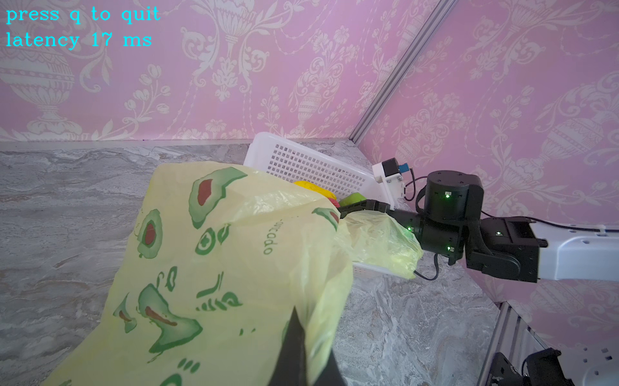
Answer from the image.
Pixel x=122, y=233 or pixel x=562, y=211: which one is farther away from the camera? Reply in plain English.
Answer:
Of pixel x=122, y=233 and pixel x=562, y=211, the one with the larger depth is pixel x=562, y=211.
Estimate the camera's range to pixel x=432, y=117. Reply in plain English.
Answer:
Along the camera's viewing axis, pixel x=432, y=117 is 742 mm out.
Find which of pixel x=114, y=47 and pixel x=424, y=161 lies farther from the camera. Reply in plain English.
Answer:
Of pixel x=114, y=47 and pixel x=424, y=161, the one sitting further away is pixel x=424, y=161.
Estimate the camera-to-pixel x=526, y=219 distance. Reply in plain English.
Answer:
In camera coordinates, pixel x=526, y=219 has a depth of 317 mm.
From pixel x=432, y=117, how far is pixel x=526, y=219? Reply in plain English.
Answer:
The straight-line distance between pixel x=432, y=117 and pixel x=526, y=219 is 516 mm.
